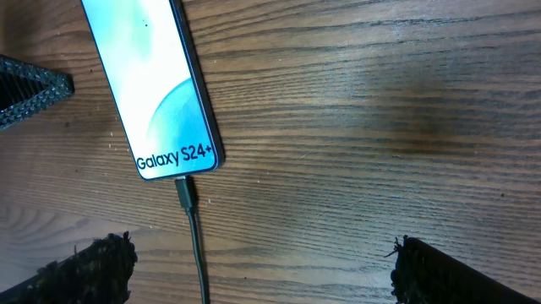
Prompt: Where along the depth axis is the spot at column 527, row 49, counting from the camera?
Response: Depth: 10.7 centimeters.

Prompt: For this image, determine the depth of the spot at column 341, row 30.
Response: Its depth is about 13.1 centimeters.

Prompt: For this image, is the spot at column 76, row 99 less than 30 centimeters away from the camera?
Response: yes

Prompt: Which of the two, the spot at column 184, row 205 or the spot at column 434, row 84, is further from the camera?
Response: The spot at column 184, row 205 is farther.

